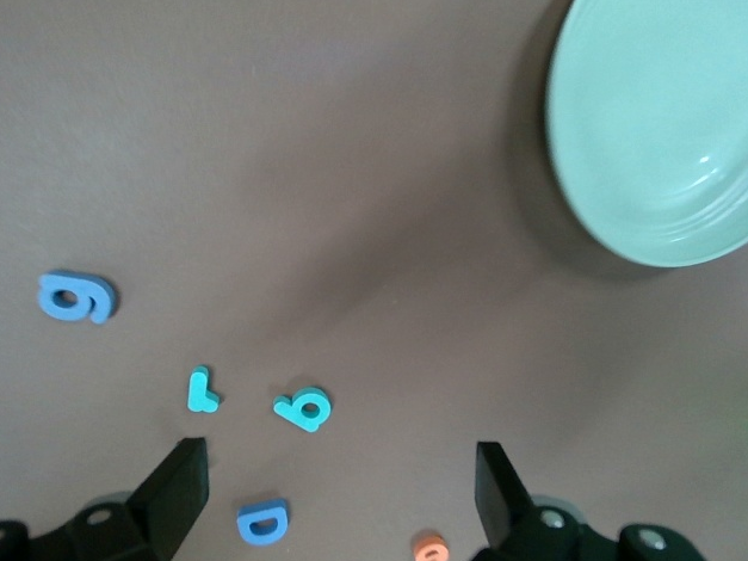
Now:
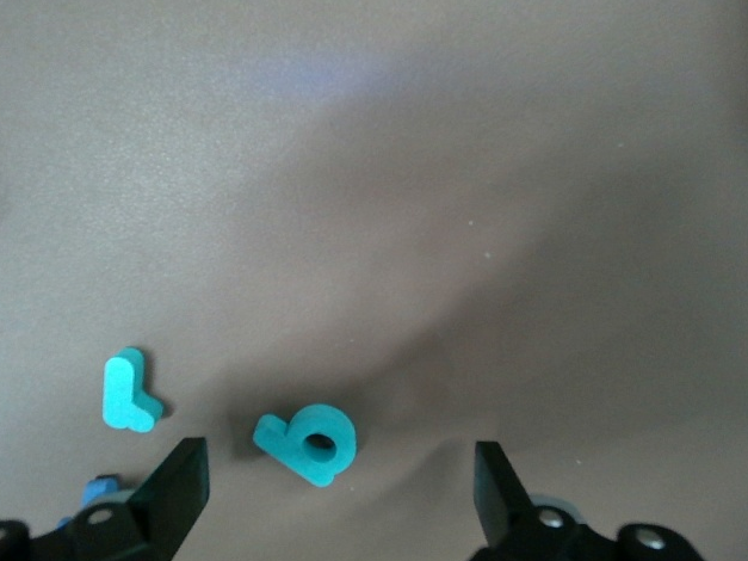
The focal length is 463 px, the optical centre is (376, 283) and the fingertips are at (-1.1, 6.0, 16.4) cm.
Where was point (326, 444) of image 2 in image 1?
[314, 408]
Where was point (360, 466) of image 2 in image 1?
[333, 419]
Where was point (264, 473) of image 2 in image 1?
[280, 427]
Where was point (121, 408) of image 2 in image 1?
[198, 400]
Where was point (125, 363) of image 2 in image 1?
[202, 375]
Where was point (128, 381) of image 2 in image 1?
[203, 384]
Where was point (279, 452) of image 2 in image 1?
[288, 415]
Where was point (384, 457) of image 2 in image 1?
[346, 412]
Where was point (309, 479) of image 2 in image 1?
[305, 428]
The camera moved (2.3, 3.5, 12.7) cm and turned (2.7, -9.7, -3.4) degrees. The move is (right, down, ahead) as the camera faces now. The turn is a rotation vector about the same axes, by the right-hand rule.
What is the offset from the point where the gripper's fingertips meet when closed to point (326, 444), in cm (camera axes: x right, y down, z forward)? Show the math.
Same point in image 1: (314, 408)
Lens distortion: small
Corrected for the turn = (314, 408) rotated by (-2.7, 9.7, 3.4) degrees = (384, 429)
Disparity in x = 384 - 326 = 58 px
Pixels from centre = 384 - 376 = 8 px
Depth = (focal length × move right - pixels from centre × move ahead) / disparity = (463 × 2.3 - 8 × 12.7) / 58 = (1064.9 - 101.6) / 58 = 963.3 / 58 = 16.6 cm
Right of the camera = (x - centre x) × depth / focal length = (326 - 376) × 16.6 / 463 = -1.8 cm
Down from the camera = (y - centre y) × depth / focal length = (444 - 283) × 16.6 / 463 = 5.8 cm
From the fingertips = (right, down, depth) - fingertips = (-1.8, 5.8, 16.6) - (-1.1, 6.0, 16.4) = (-0.7, -0.2, 0.2) cm
Would the fingertips close on that exact spot? yes
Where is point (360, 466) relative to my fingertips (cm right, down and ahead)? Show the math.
Same point in image 1: (333, 419)
Lens distortion: small
Corrected for the turn = (333, 419) rotated by (-2.7, 9.7, 3.4) degrees = (403, 442)
Disparity in x = 403 - 360 = 43 px
Pixels from centre = 403 - 376 = 27 px
Depth = (focal length × move right - pixels from centre × move ahead) / disparity = (463 × 2.3 - 27 × 12.7) / 43 = (1064.9 - 342.9) / 43 = 722 / 43 = 16.8 cm
Right of the camera = (x - centre x) × depth / focal length = (360 - 376) × 16.8 / 463 = -0.6 cm
Down from the camera = (y - centre y) × depth / focal length = (466 - 283) × 16.8 / 463 = 6.6 cm
From the fingertips = (right, down, depth) - fingertips = (-0.6, 6.6, 16.8) - (-1.1, 6.0, 16.4) = (0.5, 0.6, 0.4) cm
Would the fingertips close on that exact spot? yes
